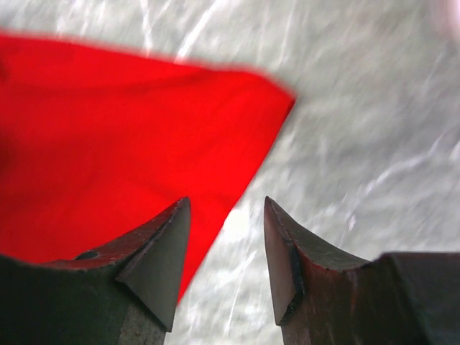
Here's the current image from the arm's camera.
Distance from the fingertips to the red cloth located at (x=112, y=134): 5.7 in.
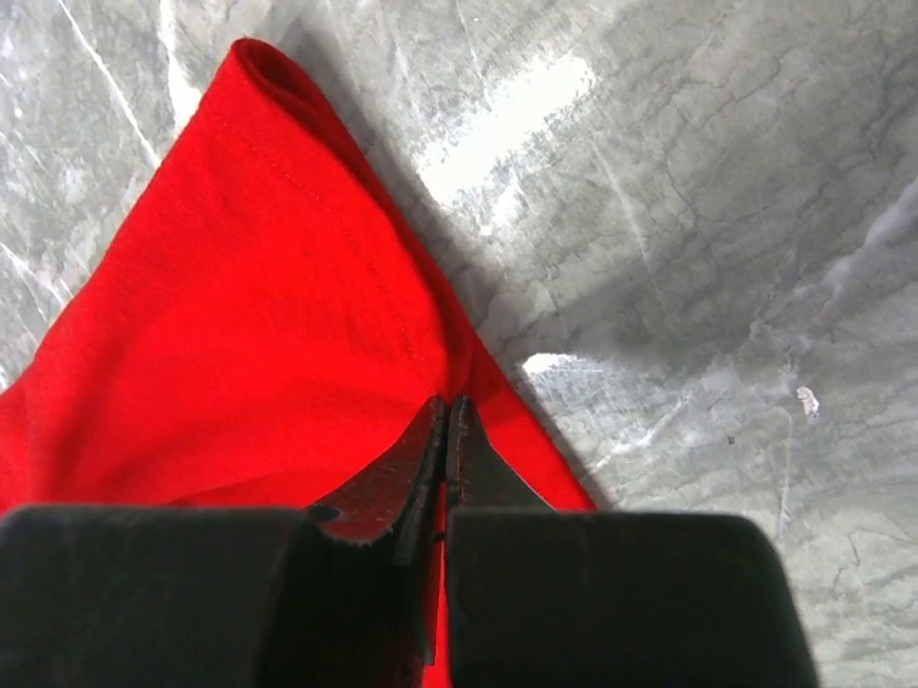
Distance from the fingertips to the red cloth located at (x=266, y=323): 2.9 in.
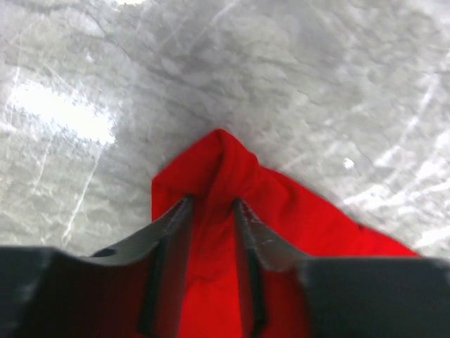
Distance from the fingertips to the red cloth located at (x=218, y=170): 0.7 in.
